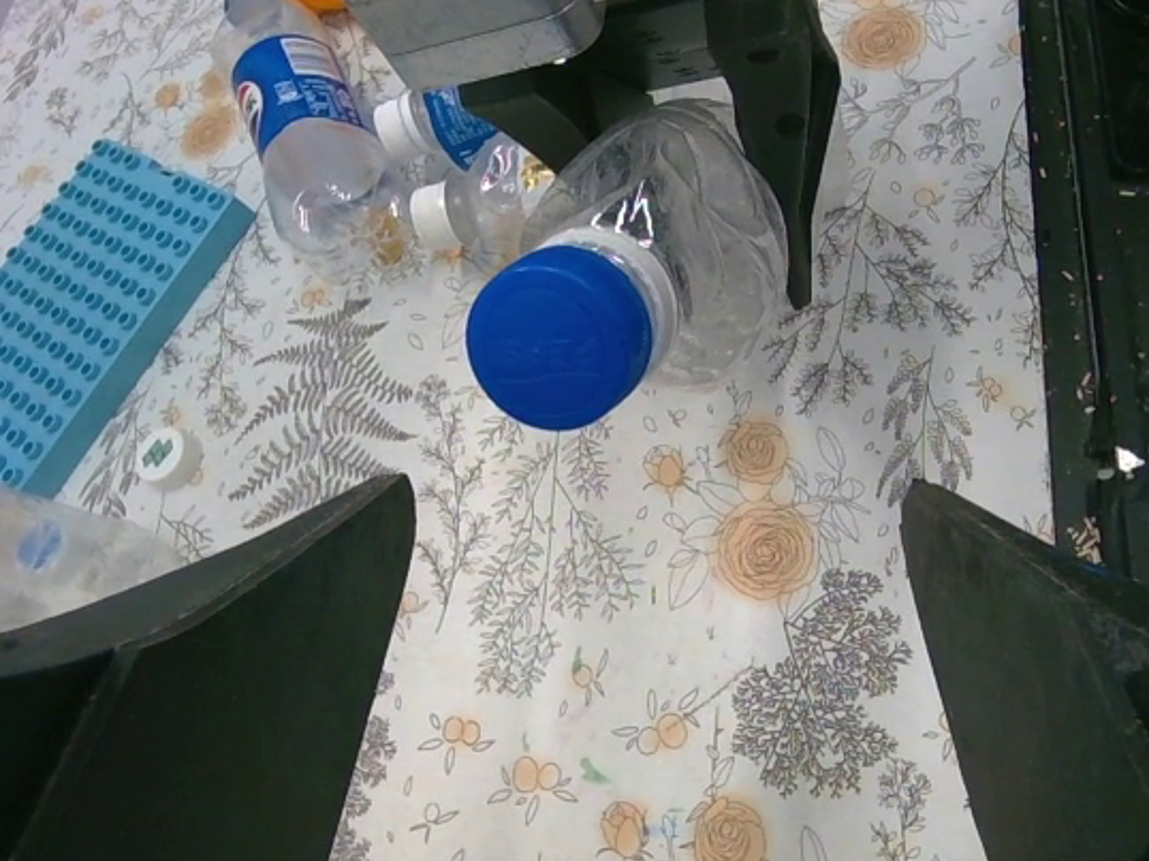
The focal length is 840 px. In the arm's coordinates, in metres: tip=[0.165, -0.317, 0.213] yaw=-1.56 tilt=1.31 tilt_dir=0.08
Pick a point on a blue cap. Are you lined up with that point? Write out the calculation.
Blue cap: pixel (558, 332)
Spot straight below the gripper: (788, 647)
Offset right in the picture ≈ -0.010 m
Offset up in the picture ≈ 0.022 m
Picture right, in the arm's axes = (cos(yaw), sin(yaw)) = (cos(-1.56), sin(-1.56)) = (0.011, -1.000)
Picture up, in the arm's axes = (-sin(yaw), cos(yaw)) = (1.000, 0.011)
Move = offset right × picture right + offset up × picture up = -0.010 × (0.011, -1.000) + 0.022 × (1.000, 0.011) = (0.022, 0.010) m
Target = tip + move = (0.165, -0.317) + (0.022, 0.010) = (0.187, -0.307) m
Length of the move = √(0.022² + 0.010²) = 0.024 m
Lined up (within 0.02 m)? 0.024 ≥ 0.02, so no
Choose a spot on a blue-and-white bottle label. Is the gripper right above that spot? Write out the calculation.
Blue-and-white bottle label: pixel (287, 80)
Spot straight below the gripper: (788, 647)
Offset right in the picture ≈ -0.229 m
Offset up in the picture ≈ 0.274 m
Picture right, in the arm's axes = (cos(yaw), sin(yaw)) = (cos(-1.56), sin(-1.56)) = (0.011, -1.000)
Picture up, in the arm's axes = (-sin(yaw), cos(yaw)) = (1.000, 0.011)
Move = offset right × picture right + offset up × picture up = -0.229 × (0.011, -1.000) + 0.274 × (1.000, 0.011) = (0.271, 0.232) m
Target = tip + move = (0.165, -0.317) + (0.271, 0.232) = (0.436, -0.085) m
Length of the move = √(0.271² + 0.232²) = 0.357 m
Lined up (within 0.02 m)? 0.357 ≥ 0.02, so no
